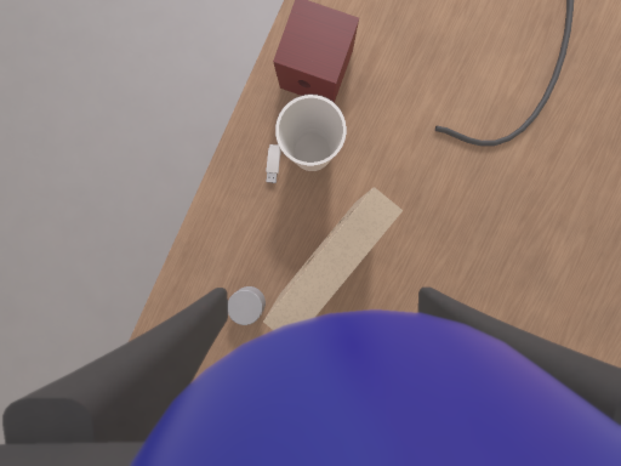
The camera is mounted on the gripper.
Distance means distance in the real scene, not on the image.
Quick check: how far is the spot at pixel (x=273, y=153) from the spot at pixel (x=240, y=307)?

191 mm

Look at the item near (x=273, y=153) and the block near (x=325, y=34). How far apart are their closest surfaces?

70 mm

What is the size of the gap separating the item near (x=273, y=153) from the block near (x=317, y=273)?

92 mm

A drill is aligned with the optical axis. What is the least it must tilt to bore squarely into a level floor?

1°

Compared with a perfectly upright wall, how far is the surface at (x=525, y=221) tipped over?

90°

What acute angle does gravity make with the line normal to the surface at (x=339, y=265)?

0°

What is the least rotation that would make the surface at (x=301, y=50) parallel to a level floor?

0°

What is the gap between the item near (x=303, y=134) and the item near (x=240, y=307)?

156 mm

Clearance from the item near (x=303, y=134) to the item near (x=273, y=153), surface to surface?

14 mm

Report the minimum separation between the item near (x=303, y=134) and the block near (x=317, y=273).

48 mm

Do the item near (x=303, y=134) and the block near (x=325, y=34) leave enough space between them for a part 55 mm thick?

no

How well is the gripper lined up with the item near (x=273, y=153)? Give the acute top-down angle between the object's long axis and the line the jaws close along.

84°

